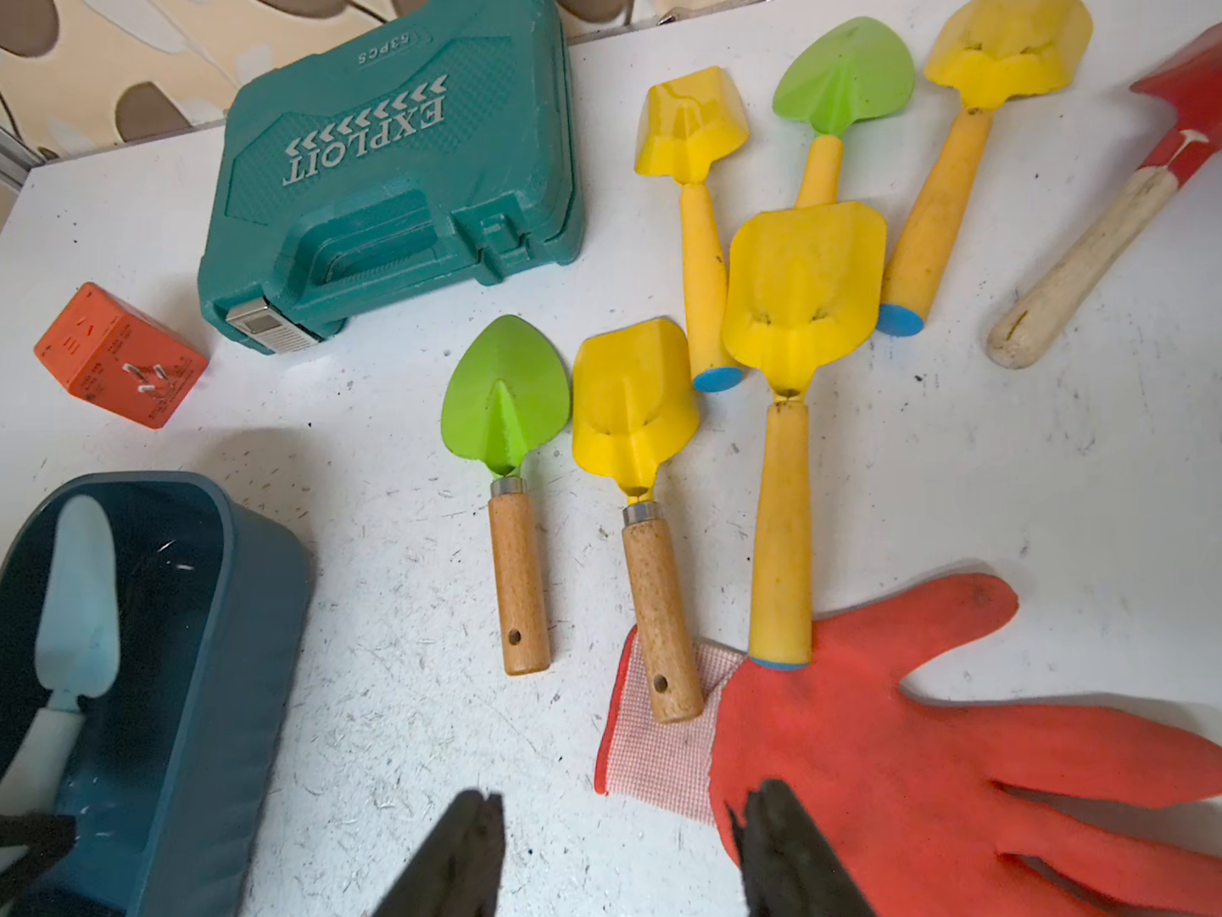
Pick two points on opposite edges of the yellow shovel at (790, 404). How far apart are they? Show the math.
Actual size: about 19.8 cm
Edges: (763, 664), (812, 207)
Size in pixels = sqrt((812 - 763)^2 + (664 - 207)^2) = 460 px
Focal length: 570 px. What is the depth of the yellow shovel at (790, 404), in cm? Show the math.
Distance = focal length * actual size / size in pixels = 570 * 19.8 / 460 = 24.5 cm
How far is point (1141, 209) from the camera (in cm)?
23.3
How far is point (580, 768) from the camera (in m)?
0.26
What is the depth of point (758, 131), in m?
0.33
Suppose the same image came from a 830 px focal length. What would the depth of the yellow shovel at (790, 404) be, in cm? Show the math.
Distance = focal length * actual size / size in pixels = 830 * 19.8 / 460 = 35.7 cm
